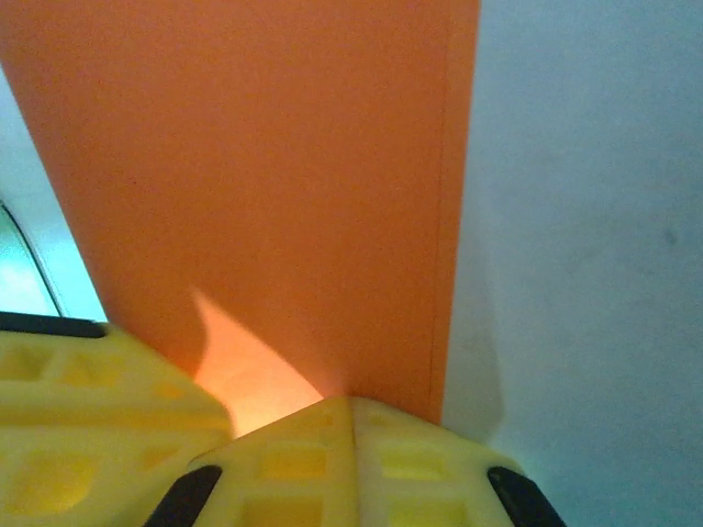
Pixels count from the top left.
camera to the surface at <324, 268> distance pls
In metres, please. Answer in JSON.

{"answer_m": 0.073}

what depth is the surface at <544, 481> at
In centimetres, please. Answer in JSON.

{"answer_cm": 6.5}

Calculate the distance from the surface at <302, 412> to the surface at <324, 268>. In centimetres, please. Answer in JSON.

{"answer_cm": 2.9}

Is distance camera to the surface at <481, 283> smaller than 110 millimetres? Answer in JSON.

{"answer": true}

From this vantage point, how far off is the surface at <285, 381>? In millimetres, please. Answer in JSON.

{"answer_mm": 96}

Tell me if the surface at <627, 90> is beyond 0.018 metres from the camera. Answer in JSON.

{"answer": true}

